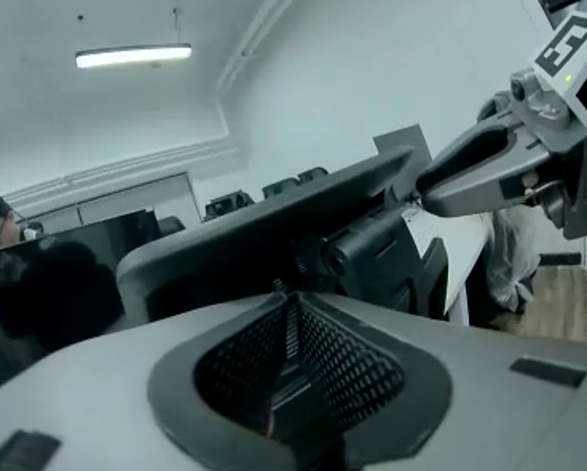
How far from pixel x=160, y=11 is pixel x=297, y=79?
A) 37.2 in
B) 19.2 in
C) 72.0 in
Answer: C) 72.0 in
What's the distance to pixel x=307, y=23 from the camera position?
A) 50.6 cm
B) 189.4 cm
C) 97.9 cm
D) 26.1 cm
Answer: B) 189.4 cm
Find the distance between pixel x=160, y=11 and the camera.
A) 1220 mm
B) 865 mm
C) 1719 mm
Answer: C) 1719 mm
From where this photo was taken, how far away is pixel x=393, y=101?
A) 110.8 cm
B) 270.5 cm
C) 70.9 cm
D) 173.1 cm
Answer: D) 173.1 cm
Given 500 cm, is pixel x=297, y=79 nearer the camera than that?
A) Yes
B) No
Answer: A) Yes
